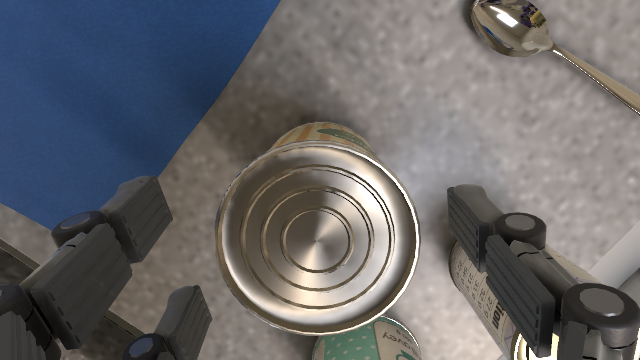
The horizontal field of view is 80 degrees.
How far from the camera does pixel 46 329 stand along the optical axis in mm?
94

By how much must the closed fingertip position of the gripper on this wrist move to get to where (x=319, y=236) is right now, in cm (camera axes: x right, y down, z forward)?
(0.2, -0.4, -1.3)

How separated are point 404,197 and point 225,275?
70mm

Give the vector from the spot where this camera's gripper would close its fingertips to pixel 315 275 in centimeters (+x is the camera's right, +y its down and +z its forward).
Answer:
(0.0, 1.1, -1.0)

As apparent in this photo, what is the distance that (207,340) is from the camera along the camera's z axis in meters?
0.26

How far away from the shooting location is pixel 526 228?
11.7 centimetres

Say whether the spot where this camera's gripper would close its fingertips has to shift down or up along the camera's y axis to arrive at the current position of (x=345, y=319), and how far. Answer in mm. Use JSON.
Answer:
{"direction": "down", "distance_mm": 28}

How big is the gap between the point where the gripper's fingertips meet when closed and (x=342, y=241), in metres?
0.02

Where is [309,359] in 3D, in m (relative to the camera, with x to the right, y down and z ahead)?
(-0.007, 0.123, 0.263)

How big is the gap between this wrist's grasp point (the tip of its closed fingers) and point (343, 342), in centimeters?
10.7

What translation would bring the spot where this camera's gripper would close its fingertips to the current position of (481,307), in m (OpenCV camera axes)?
(0.084, 0.040, 0.041)

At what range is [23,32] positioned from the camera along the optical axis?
22.0 cm

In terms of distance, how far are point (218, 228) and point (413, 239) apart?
7.0cm

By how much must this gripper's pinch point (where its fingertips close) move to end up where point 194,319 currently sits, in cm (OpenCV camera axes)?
(-5.0, 3.3, 0.7)

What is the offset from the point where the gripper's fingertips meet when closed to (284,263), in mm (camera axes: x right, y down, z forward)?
(-11, 6, -10)

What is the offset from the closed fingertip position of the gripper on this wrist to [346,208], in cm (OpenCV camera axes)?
(1.1, -1.5, -1.6)

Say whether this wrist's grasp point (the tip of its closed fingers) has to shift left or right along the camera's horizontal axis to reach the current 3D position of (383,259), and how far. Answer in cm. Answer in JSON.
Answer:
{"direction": "right", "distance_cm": 2.5}

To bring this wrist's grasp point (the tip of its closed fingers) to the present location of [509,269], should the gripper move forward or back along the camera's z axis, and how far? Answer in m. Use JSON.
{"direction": "back", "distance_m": 0.046}

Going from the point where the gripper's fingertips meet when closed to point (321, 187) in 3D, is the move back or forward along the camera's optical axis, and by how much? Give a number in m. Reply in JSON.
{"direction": "back", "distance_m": 0.018}

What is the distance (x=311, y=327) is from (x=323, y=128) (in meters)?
0.09
